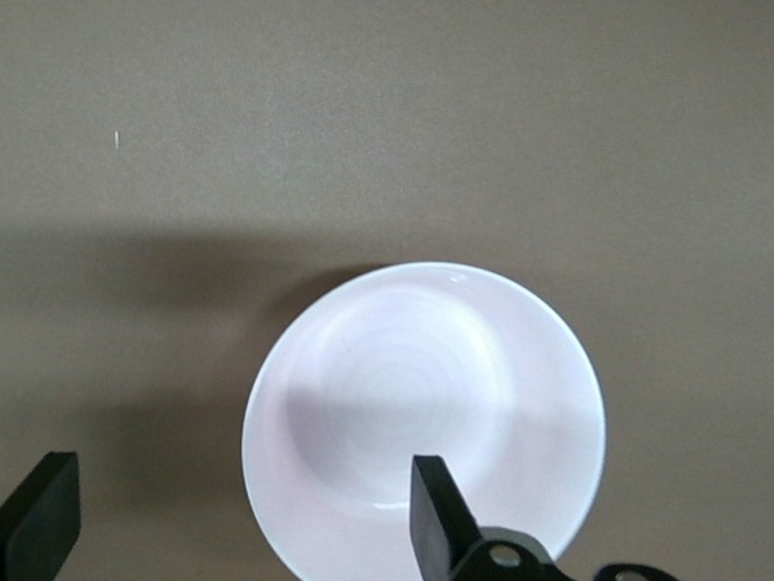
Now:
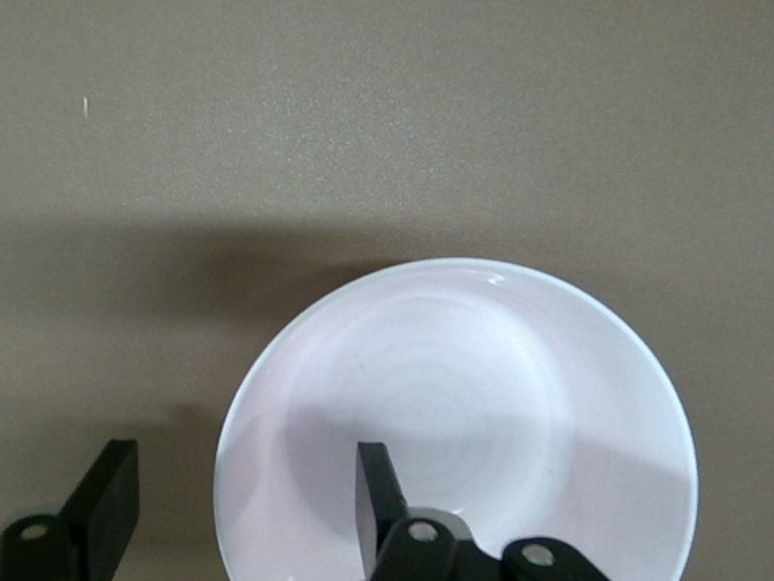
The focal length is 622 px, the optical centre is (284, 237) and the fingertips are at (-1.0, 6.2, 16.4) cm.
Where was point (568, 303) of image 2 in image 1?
[512, 297]
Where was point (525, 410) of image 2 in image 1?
[478, 382]
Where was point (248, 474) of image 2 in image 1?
[260, 438]
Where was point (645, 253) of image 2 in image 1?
[569, 254]
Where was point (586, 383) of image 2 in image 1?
[524, 358]
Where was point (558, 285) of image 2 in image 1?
[505, 283]
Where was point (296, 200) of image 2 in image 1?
[292, 215]
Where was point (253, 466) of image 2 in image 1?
[263, 433]
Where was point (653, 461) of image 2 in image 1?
[574, 421]
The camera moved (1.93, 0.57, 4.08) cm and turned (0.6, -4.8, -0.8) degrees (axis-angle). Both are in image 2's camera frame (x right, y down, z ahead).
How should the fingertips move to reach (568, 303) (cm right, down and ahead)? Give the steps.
Match in image 1: (512, 297)
Lens distortion: small
Without the rotation = (512, 297) rotated by (-0.6, 4.8, 0.8) degrees = (572, 309)
Parallax in y = 309 - 303 = 6 px, too small to triangulate
Depth by eye: about 16.1 cm
Right of the camera = (x - centre x) * depth / focal length = (568 - 284) * 16.1 / 622 = 7.4 cm
Down from the camera = (y - centre y) * depth / focal length = (303 - 237) * 16.1 / 622 = 1.7 cm
Offset = (right, down, depth) - fingertips = (7.4, 1.7, 16.1) - (-1.0, 6.2, 16.4) = (8.4, -4.5, -0.3) cm
Would closing now pinch that exact spot? no
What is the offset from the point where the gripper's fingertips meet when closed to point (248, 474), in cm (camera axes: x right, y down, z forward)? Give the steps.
Match in image 1: (260, 438)
Lens distortion: small
Without the rotation = (260, 438) rotated by (-0.6, 4.8, 0.8) degrees = (309, 445)
Parallax in x = 309 - 248 = 61 px
Pixels from centre = 309 - 284 = 25 px
Depth = (focal length * move right - pixels from centre * move ahead) / parallax = (622 * 1.93 - 25 * 4.08) / 61 = (1200.46 - 102) / 61 = 1098.46 / 61 = 18.0 cm
Right of the camera = (x - centre x) * depth / focal length = (248 - 284) * 18.0 / 622 = -1.0 cm
Down from the camera = (y - centre y) * depth / focal length = (474 - 237) * 18.0 / 622 = 6.9 cm
Offset = (right, down, depth) - fingertips = (-1.0, 6.9, 18.0) - (-1.0, 6.2, 16.4) = (0.0, 0.7, 1.6) cm
Would closing now pinch that exact spot? no
